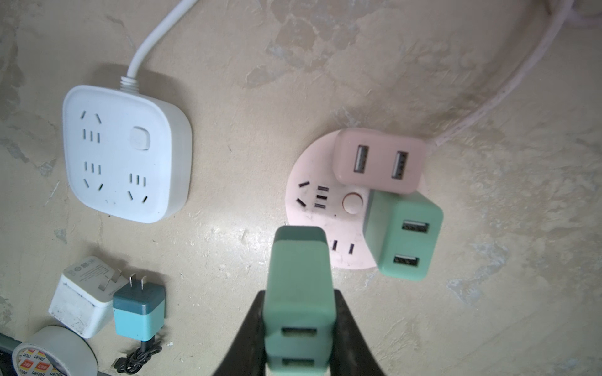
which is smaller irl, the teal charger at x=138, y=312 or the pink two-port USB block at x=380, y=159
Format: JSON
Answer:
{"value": "pink two-port USB block"}
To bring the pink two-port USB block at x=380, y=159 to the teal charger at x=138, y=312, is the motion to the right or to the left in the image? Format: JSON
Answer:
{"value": "left"}
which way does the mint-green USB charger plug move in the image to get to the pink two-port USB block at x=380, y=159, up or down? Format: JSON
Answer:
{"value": "up"}
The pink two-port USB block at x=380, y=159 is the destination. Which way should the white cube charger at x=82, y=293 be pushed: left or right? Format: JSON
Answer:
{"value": "right"}
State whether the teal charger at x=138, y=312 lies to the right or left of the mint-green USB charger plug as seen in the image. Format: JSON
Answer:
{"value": "left"}
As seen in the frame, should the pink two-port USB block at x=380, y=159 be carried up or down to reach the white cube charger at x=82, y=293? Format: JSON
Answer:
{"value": "down"}
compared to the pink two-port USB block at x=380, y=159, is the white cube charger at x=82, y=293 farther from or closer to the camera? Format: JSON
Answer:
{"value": "farther"}
